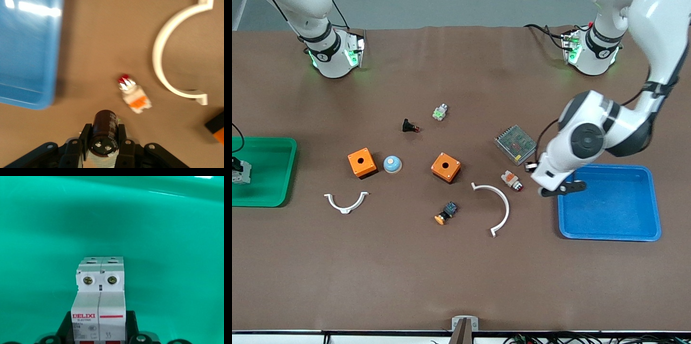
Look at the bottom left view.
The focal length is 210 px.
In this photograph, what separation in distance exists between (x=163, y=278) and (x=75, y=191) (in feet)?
0.372

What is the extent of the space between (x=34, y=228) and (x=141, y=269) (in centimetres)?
10.5

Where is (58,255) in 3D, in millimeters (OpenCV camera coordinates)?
(-50, -4, 197)

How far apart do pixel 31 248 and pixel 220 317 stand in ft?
0.640

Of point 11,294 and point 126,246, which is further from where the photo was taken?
point 11,294

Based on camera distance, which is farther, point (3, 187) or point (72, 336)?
point (3, 187)

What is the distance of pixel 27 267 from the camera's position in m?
0.203

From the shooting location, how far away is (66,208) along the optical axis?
18.3cm

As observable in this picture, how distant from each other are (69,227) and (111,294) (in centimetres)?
7.3

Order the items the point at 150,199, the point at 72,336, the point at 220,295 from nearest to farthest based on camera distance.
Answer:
the point at 72,336
the point at 150,199
the point at 220,295

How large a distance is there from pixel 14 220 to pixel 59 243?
0.045 meters

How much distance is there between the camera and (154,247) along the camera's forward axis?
189 mm

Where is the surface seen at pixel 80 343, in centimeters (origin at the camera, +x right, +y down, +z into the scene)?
(-2.2, 5.7, 14.7)

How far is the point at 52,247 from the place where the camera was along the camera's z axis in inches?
7.68

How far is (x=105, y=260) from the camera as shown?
0.603ft

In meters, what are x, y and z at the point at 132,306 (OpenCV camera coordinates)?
(0.021, 0.046, 0.210)

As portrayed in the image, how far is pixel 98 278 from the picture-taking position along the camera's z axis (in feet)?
0.522

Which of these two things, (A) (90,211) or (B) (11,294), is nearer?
(A) (90,211)

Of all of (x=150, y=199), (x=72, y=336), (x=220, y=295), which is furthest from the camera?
(x=220, y=295)

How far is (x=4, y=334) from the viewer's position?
230 millimetres

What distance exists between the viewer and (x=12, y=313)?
22.1 centimetres

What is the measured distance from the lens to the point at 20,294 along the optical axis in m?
0.213

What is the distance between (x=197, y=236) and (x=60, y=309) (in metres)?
0.150
